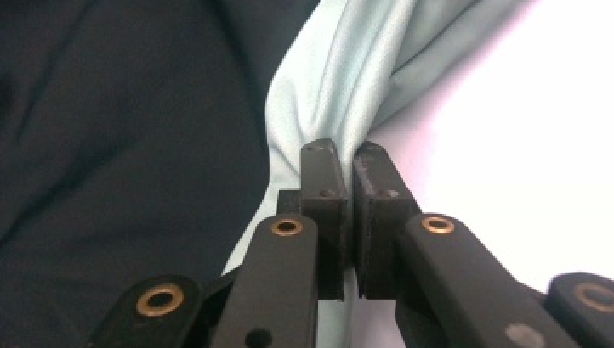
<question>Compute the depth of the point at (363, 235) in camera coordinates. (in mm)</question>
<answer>84 mm</answer>
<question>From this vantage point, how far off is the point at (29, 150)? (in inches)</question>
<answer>7.1 in</answer>
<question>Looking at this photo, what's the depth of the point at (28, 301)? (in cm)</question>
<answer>17.0 cm</answer>
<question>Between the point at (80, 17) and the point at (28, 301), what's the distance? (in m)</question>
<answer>0.138 m</answer>
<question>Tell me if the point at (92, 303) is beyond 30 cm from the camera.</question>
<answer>no</answer>
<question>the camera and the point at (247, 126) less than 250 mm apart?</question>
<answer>yes</answer>
